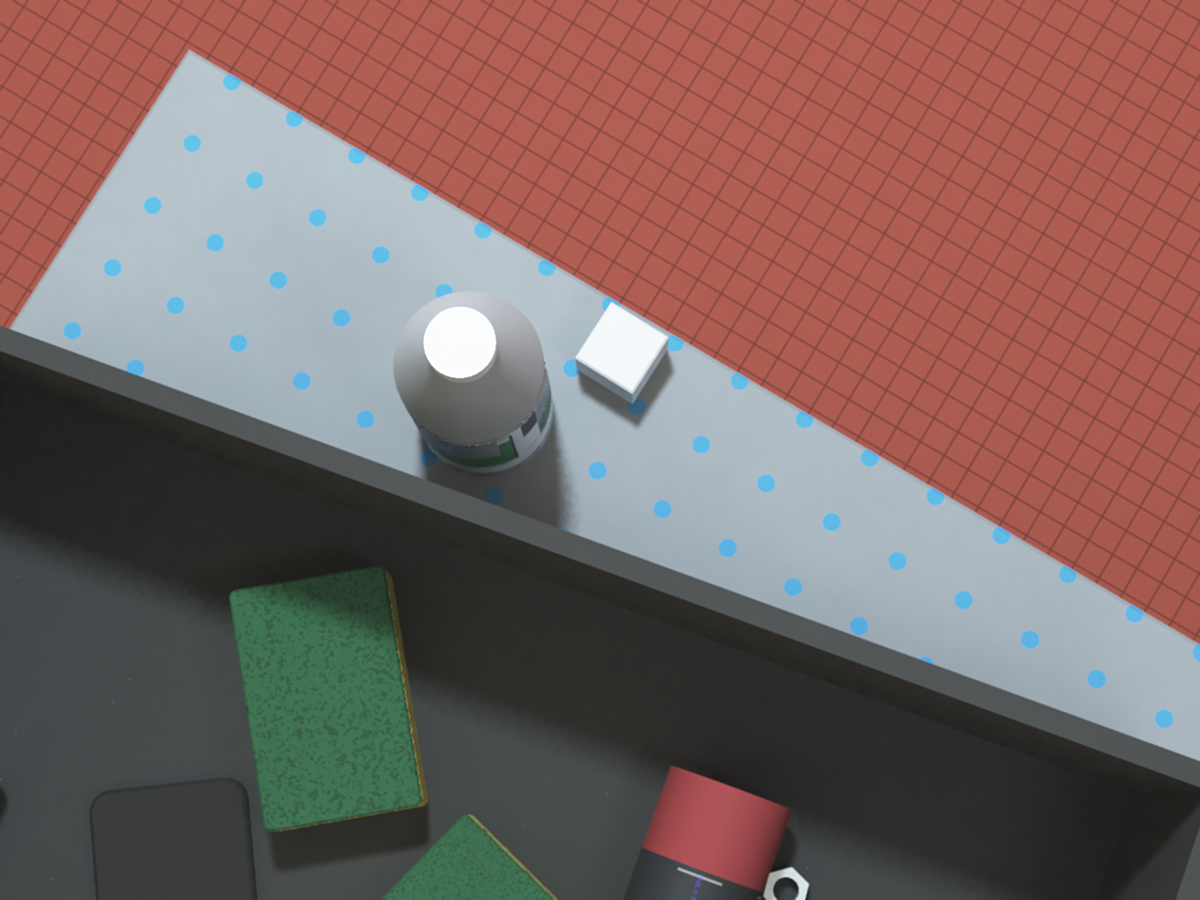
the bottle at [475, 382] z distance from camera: 106.9 centimeters.
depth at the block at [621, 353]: 119.9 centimeters.
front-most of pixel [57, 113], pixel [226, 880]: Pixel [226, 880].
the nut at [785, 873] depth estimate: 118.2 centimeters.
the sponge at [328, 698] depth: 116.8 centimeters.
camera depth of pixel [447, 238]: 124.1 centimeters.
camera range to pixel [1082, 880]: 118.9 centimeters.
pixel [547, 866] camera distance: 119.4 centimeters.
